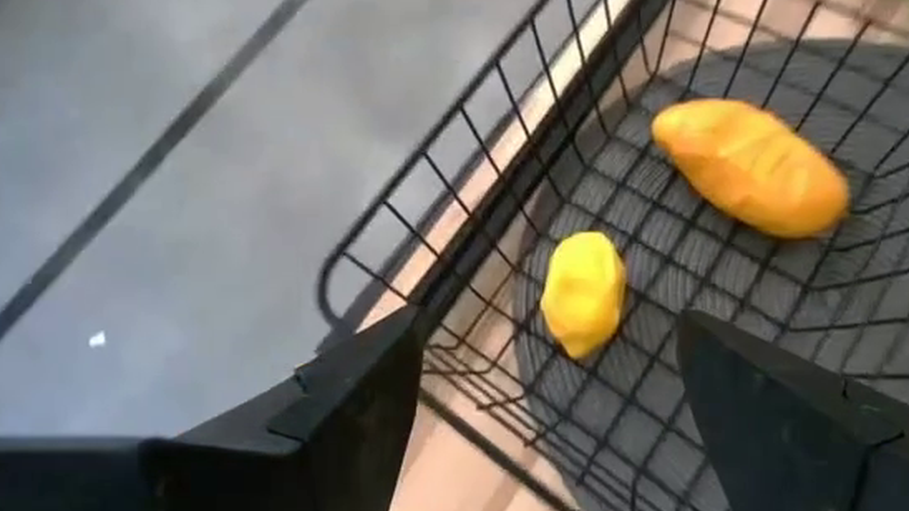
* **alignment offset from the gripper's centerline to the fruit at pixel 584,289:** 2.8 cm right, 6.8 cm down
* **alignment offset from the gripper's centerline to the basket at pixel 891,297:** 20.7 cm right, 7.9 cm down
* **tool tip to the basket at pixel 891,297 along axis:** 18.0 cm
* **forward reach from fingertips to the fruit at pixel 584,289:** 16.8 cm
